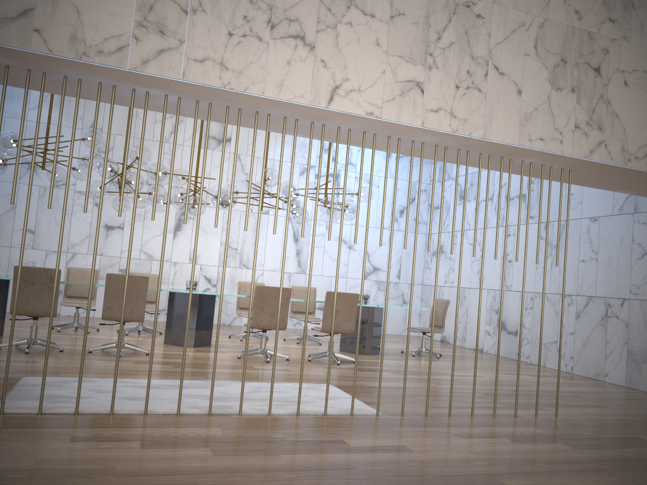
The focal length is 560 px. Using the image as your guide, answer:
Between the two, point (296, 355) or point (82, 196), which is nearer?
point (296, 355)

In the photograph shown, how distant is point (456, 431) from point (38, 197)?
9.60m

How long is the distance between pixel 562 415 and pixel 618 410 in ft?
3.17

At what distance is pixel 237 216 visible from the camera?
12.3 m

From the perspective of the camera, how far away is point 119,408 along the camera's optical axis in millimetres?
4247

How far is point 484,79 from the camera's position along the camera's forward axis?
5.00 m

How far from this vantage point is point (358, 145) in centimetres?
560

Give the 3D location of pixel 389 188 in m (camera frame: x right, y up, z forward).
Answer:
(1.59, 1.30, 13.53)

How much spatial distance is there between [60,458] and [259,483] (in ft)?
3.74

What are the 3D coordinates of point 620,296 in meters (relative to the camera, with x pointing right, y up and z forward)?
(4.36, -0.79, 8.23)

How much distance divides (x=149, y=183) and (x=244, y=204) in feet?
6.72

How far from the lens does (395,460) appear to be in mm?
3638

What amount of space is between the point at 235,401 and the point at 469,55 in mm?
3657

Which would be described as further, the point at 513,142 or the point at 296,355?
the point at 296,355

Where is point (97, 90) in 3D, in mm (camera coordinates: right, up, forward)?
(-1837, 1236, 4557)

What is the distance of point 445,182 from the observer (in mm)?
13216

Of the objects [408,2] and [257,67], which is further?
[408,2]

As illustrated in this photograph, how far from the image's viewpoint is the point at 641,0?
5.66m

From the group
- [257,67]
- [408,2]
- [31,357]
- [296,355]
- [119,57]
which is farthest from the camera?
[296,355]

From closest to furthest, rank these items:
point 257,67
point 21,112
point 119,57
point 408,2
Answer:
point 119,57, point 257,67, point 408,2, point 21,112

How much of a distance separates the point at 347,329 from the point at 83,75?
4891mm

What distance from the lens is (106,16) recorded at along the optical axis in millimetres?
3964

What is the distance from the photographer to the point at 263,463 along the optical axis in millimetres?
3351
